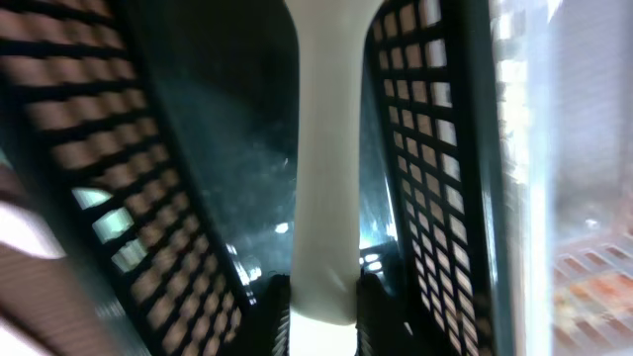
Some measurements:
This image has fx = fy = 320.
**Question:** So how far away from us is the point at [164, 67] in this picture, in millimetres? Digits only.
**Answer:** 140

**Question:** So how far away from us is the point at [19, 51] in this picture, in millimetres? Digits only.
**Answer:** 81

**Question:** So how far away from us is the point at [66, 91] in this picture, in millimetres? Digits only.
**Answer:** 93

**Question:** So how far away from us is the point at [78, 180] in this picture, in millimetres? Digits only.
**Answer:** 90

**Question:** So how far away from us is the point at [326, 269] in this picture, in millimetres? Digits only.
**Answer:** 91

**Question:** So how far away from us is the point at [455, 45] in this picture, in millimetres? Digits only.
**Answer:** 90

